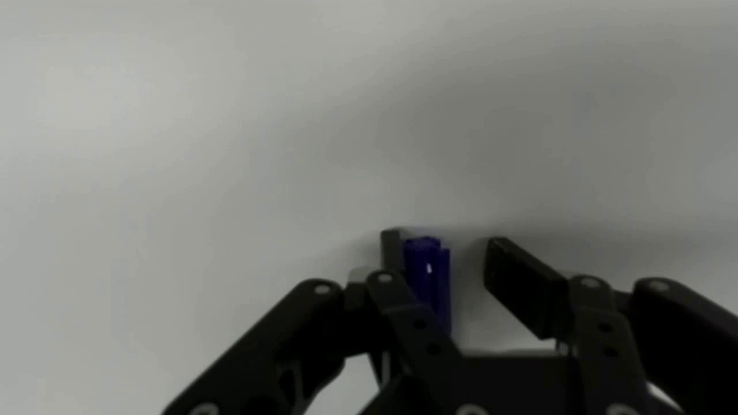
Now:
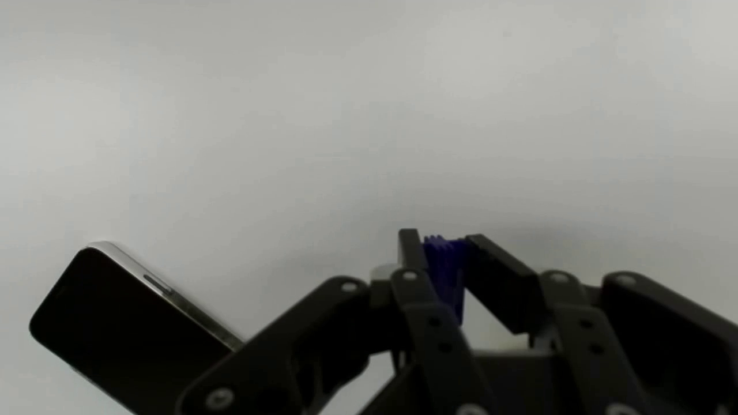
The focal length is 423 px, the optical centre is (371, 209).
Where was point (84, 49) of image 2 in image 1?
[163, 167]
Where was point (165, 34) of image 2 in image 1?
[263, 142]
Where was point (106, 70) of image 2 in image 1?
[194, 192]
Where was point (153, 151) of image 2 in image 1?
[263, 285]
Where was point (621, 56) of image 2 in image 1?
out of view
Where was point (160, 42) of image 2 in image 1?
[257, 153]
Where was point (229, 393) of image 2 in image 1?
on the gripper
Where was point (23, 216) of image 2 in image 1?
[126, 356]
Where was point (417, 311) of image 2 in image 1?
on the gripper
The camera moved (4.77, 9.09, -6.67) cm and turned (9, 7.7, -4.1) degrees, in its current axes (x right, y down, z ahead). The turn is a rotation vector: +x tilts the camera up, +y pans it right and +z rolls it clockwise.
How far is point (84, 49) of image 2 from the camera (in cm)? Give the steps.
In image 1: (163, 167)
Lens distortion: small
With the camera's turn undone = (163, 167) rotated by (-9, -7.7, 4.1) degrees = (90, 215)
Shift in y = 215 - 49 = 166 px
Pixels from centre = 215 - 209 = 6 px
Depth = (focal length * move down - pixels from centre * move ahead) / shift = (423 * 9.09 - 6 * (-6.67)) / 166 = (3845.07 - (-40.02)) / 166 = 3885.09 / 166 = 23.4 cm
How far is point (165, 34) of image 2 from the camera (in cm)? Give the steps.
In image 1: (263, 142)
Lens distortion: small
With the camera's turn undone = (263, 142) rotated by (-9, -7.7, 4.1) degrees = (205, 198)
Shift in y = 198 - 34 = 164 px
Pixels from centre = 198 - 209 = -11 px
Depth = (focal length * move down - pixels from centre * move ahead) / shift = (423 * 9.09 - (-11) * (-6.67)) / 164 = (3845.07 - 73.37) / 164 = 3771.7 / 164 = 23.0 cm
